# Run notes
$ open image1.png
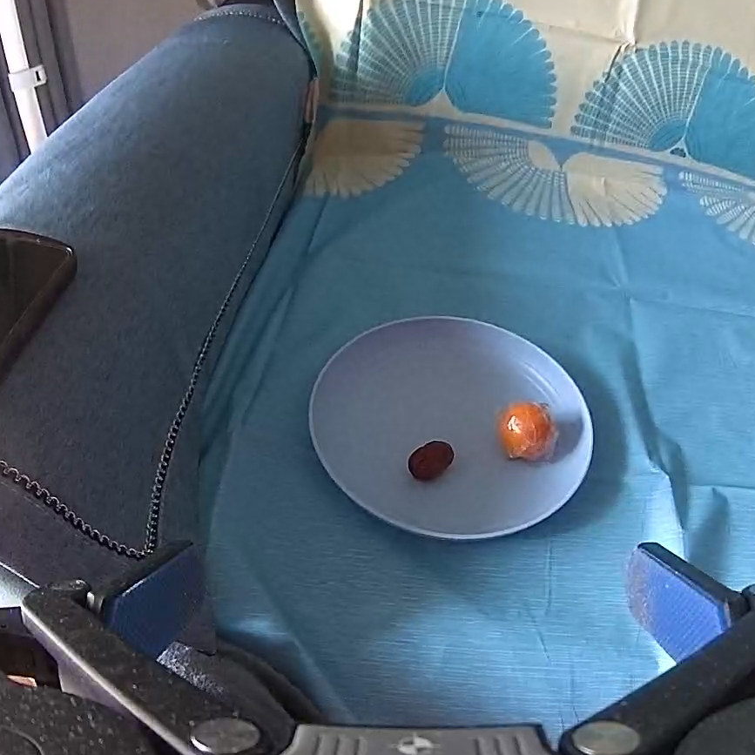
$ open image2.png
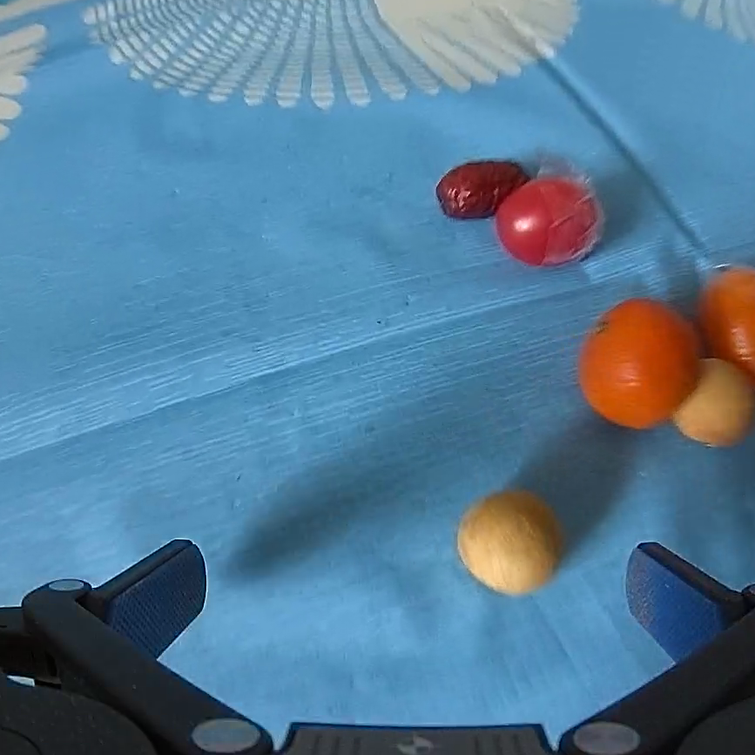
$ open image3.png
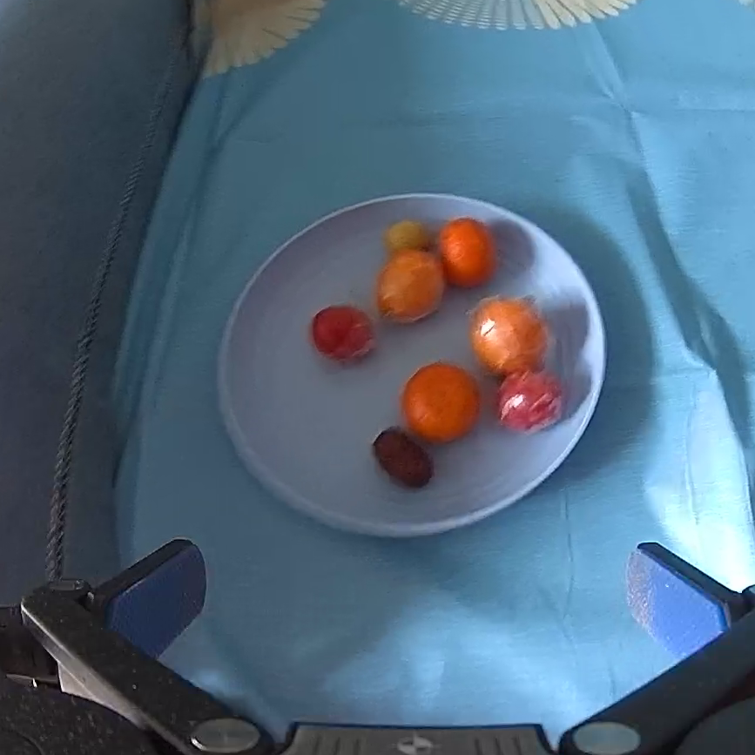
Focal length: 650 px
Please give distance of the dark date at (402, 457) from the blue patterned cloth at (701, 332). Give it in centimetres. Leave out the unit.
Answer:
17.2
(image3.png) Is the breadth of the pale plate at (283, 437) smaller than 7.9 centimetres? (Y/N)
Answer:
N.
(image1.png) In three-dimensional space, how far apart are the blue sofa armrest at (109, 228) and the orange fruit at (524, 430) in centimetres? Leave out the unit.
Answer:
29.9
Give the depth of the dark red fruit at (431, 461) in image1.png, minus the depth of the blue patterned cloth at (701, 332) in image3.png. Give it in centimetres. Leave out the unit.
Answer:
9.8
